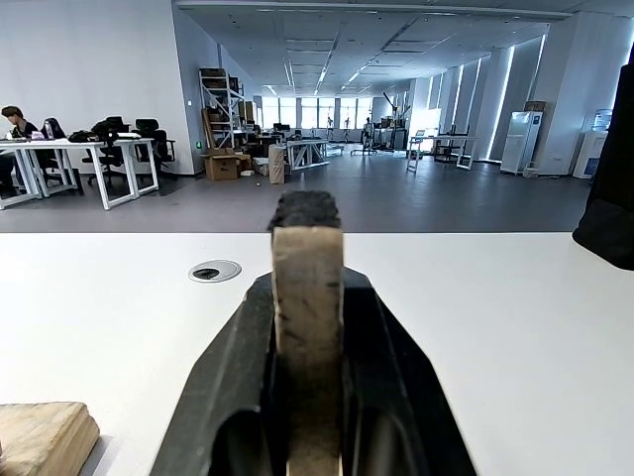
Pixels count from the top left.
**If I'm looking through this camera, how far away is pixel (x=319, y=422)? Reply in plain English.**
Looks like 6.4 centimetres.

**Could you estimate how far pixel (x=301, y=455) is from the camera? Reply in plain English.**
Somewhere near 6.6 centimetres.

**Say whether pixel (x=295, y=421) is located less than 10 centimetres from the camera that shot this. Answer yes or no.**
Yes.

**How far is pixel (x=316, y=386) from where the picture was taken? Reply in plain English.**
Estimated at 6.1 centimetres.

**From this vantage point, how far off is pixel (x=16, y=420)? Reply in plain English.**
About 12.7 centimetres.

